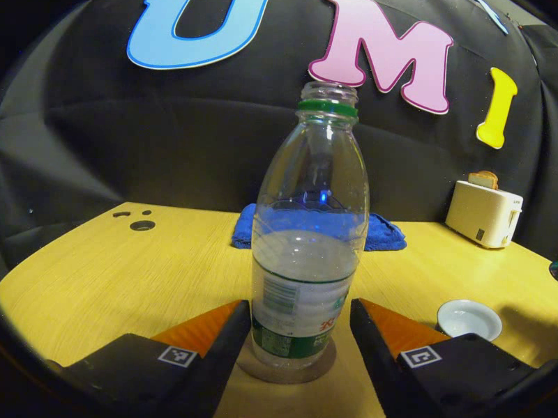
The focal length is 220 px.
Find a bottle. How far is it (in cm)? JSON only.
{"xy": [312, 210], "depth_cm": 9.9}
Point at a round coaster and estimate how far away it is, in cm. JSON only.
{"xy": [256, 366], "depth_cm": 13.7}
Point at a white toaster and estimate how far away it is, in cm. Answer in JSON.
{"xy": [485, 208], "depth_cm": 40.8}
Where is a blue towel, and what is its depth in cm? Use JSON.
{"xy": [383, 236], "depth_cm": 41.0}
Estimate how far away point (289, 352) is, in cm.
11.7
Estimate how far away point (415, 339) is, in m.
0.08
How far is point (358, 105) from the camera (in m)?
0.39
